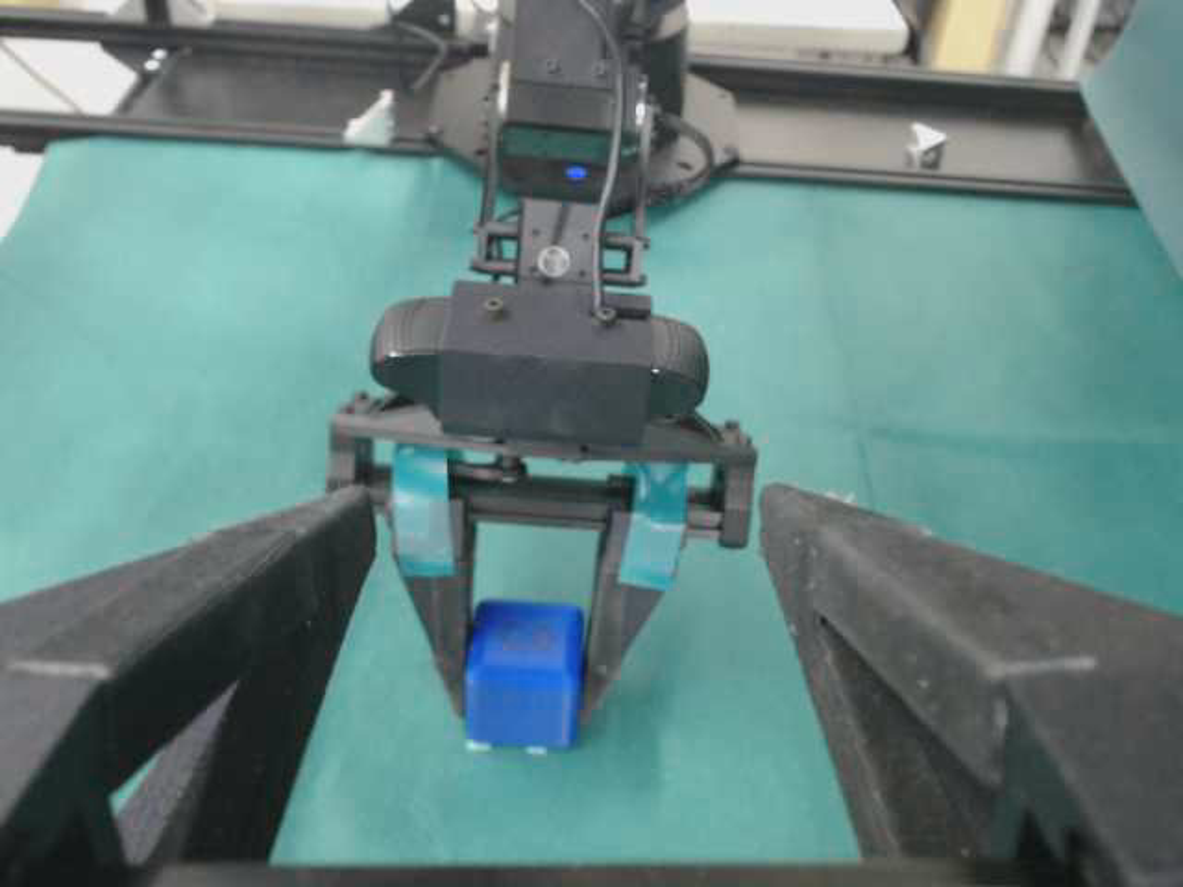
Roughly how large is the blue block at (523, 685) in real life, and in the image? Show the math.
Actual size ~ 4.9 cm
Edges: (521, 744), (527, 602)
Size in pixels = sqrt((527 - 521)**2 + (744 - 602)**2) = 142 px
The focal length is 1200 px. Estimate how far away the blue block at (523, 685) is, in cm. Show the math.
Distance from the camera = focal length * actual size / size in pixels = 1200 * 4.9 / 142 = 41.4 cm
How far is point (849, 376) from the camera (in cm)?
61.8
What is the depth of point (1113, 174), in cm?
78.5
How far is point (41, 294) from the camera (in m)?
0.602
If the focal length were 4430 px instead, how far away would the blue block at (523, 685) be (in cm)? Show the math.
Distance from the camera = focal length * actual size / size in pixels = 4430 * 4.9 / 142 = 152.9 cm
